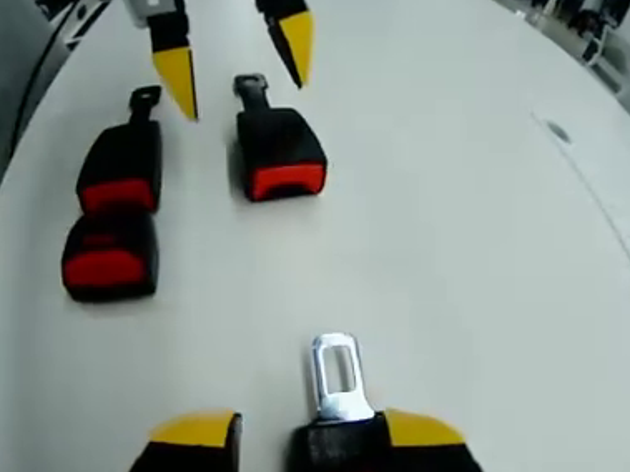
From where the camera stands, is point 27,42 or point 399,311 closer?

point 399,311

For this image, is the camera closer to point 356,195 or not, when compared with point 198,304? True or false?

false

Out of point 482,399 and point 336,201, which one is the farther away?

point 336,201

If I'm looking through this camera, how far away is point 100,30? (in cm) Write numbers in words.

thirty-six centimetres

